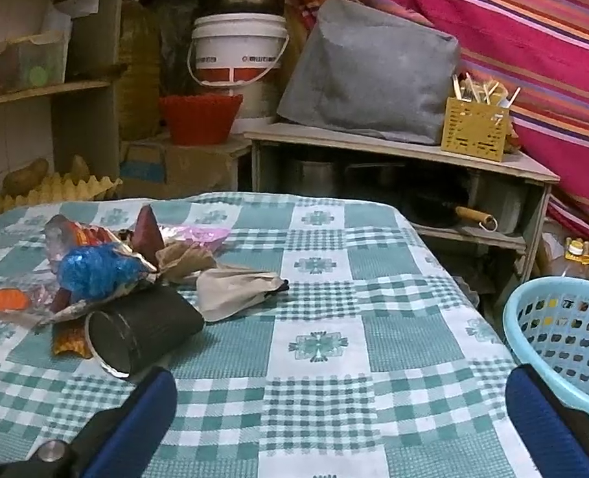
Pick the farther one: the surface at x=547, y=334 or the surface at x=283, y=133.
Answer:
The surface at x=283, y=133.
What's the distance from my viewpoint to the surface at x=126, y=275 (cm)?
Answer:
Approx. 27.8 cm.
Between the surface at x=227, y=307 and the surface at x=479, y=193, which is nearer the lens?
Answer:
The surface at x=227, y=307.
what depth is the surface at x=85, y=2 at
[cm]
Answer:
Approx. 80.7 cm.
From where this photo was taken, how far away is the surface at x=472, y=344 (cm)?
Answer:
Approx. 31.3 cm.
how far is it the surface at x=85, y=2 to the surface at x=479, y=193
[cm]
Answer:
Approx. 119.1 cm.
